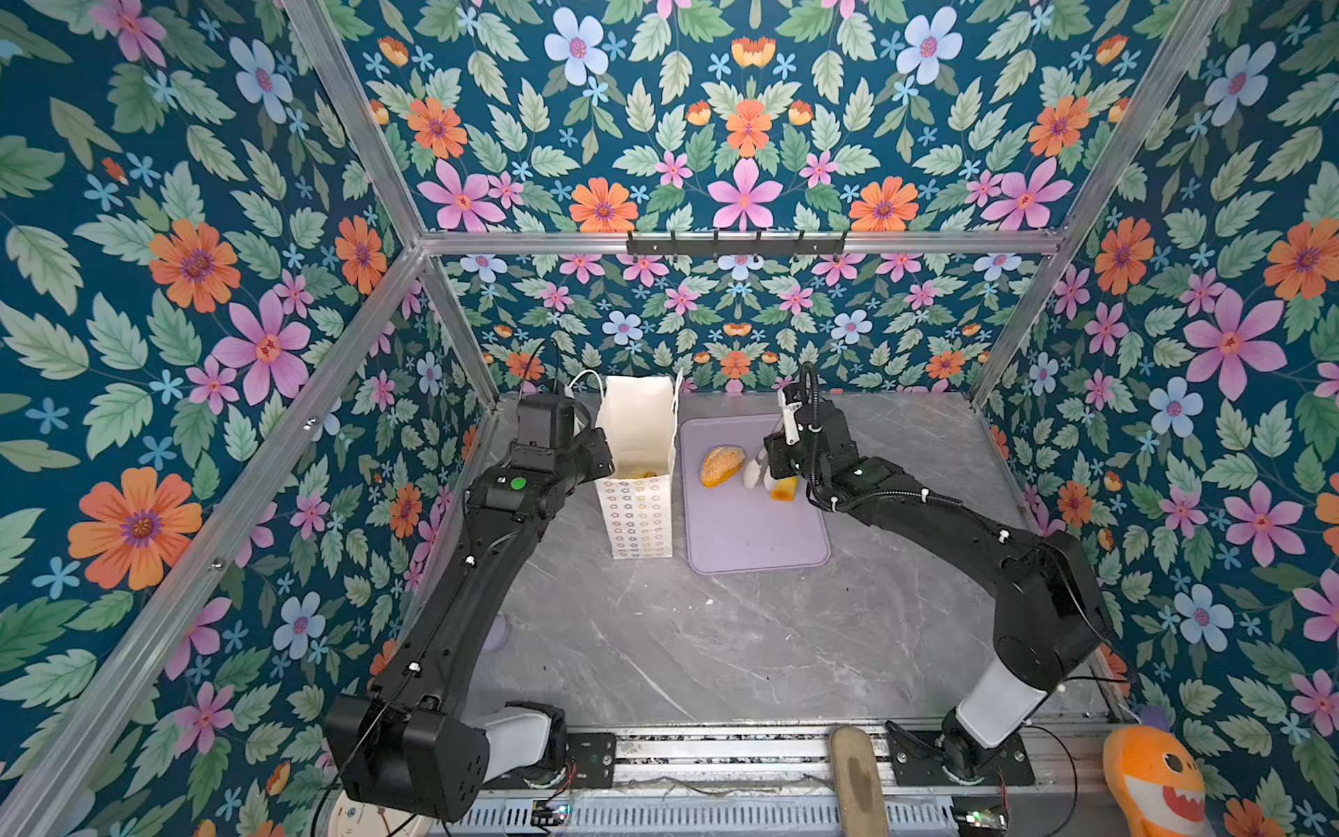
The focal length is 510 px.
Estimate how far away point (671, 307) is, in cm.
108.5
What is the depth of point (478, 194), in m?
0.90
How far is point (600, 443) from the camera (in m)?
0.69
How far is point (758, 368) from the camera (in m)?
1.21
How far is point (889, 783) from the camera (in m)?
0.75
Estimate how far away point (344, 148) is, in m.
0.79
